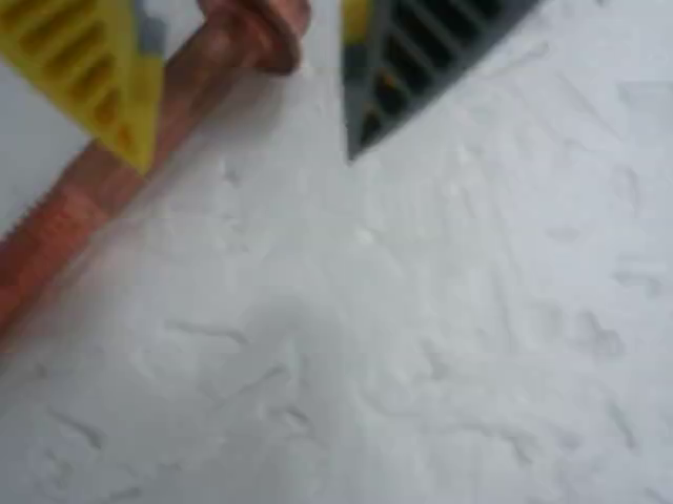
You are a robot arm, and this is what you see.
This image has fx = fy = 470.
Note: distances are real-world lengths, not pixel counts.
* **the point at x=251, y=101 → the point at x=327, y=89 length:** 0.9 in
